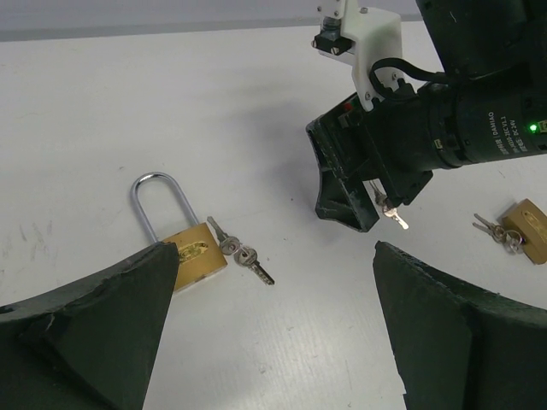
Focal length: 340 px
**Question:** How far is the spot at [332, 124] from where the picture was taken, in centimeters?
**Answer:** 25.2cm

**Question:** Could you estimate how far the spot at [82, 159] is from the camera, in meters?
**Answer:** 0.321m

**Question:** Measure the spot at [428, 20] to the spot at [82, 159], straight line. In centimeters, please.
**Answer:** 30.9cm

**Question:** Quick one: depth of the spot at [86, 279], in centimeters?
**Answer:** 9.7cm

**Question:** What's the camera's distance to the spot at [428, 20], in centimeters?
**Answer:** 18.2cm

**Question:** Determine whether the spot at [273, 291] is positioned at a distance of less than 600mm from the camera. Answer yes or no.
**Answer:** yes

